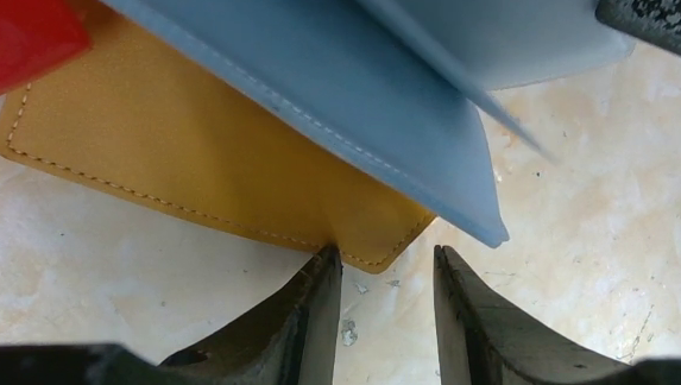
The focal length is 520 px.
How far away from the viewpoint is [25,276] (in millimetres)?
131

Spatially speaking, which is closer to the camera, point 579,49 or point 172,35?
point 172,35

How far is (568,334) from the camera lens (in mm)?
192

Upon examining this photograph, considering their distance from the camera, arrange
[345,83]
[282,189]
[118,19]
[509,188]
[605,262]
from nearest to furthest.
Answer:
[345,83] → [118,19] → [282,189] → [509,188] → [605,262]

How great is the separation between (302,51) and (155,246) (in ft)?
0.245

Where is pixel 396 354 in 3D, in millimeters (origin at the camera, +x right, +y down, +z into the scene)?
(19, 54, 169)

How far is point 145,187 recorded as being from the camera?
0.133 metres

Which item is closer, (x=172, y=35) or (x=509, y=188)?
(x=172, y=35)

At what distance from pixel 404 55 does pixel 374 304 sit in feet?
0.264

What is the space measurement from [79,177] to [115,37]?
35mm

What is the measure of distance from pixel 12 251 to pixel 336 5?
96mm

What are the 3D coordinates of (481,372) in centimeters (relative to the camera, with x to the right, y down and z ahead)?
(2.1, 2.7, 7.4)

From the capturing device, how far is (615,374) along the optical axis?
0.038 metres

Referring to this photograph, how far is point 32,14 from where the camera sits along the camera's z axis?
0.292 ft

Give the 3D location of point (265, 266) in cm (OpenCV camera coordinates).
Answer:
(-2.1, 2.1, 14.9)

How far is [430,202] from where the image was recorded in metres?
0.092

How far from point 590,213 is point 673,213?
45 mm

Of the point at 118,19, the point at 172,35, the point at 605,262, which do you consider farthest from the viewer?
the point at 605,262

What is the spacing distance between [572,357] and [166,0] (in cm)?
7.6

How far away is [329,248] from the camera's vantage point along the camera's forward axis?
14.3cm

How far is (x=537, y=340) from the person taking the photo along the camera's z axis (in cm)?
7.9

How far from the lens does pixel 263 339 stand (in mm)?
83
